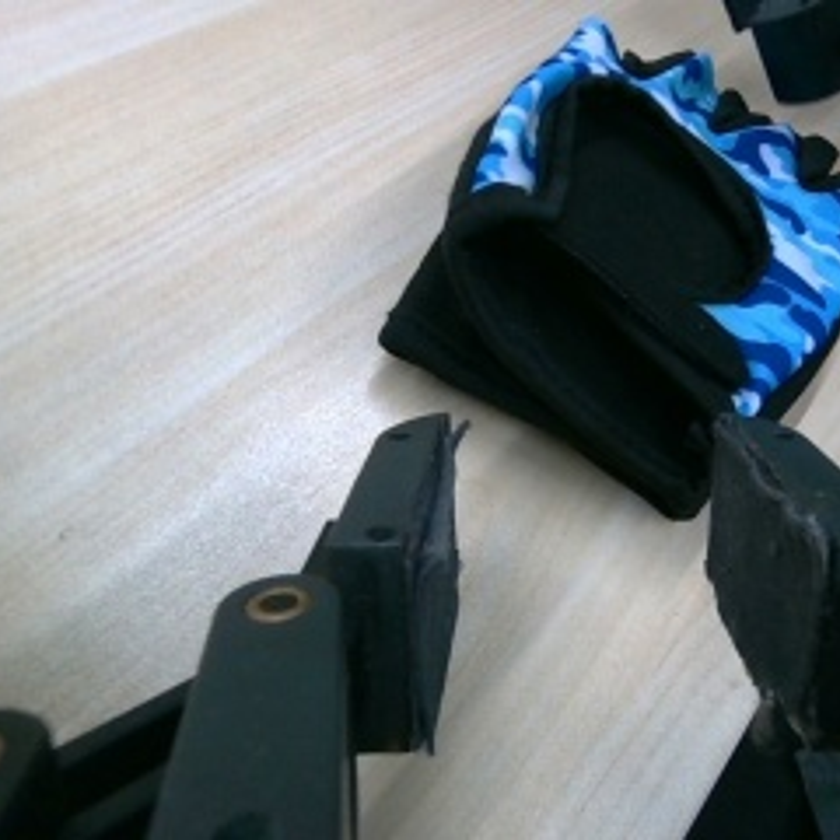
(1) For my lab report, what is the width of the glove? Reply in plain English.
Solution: 79 mm wide.
